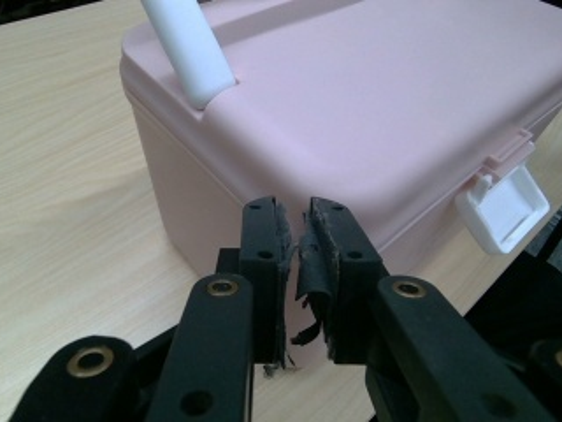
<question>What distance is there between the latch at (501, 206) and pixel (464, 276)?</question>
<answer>Approx. 11.1cm.</answer>
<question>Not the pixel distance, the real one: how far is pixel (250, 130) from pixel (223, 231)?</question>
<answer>Approx. 5.9cm.</answer>
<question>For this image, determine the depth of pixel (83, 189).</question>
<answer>Approx. 30.2cm.</answer>
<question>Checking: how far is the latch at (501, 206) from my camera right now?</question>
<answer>Approx. 18.5cm.</answer>
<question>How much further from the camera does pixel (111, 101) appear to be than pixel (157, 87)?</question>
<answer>Approx. 22.4cm.</answer>
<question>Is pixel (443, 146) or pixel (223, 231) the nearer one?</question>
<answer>Pixel (443, 146).</answer>
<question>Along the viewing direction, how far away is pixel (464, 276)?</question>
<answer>Approx. 28.1cm.</answer>
